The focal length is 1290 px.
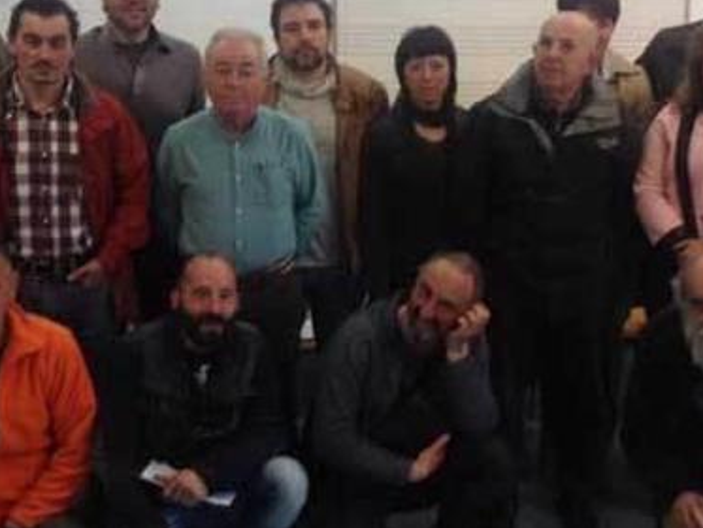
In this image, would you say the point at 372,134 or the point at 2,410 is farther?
the point at 372,134

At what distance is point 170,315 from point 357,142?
0.82m

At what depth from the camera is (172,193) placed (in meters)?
3.30

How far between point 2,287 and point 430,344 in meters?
0.96

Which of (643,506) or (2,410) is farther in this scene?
(643,506)

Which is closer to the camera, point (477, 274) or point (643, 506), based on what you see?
point (477, 274)

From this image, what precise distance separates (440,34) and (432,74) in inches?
3.9

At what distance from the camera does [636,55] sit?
4.97 m

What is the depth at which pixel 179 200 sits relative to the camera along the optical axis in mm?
3287

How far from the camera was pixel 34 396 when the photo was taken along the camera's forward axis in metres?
2.80

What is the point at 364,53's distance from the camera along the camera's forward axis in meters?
4.98

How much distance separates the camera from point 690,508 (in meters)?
2.81

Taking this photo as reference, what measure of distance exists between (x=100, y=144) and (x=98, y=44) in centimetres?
52

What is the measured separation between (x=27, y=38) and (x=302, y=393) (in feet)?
3.54

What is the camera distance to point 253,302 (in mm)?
3234

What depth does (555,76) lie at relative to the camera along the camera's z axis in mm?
3125

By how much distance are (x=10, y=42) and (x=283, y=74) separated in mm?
738

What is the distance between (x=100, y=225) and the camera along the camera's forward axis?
127 inches

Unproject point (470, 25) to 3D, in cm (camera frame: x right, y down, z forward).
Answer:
(45, -91, 492)

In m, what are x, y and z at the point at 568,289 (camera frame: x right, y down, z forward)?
(0.54, 0.06, 3.23)

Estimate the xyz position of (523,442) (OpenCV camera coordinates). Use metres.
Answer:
(0.49, 0.51, 3.69)
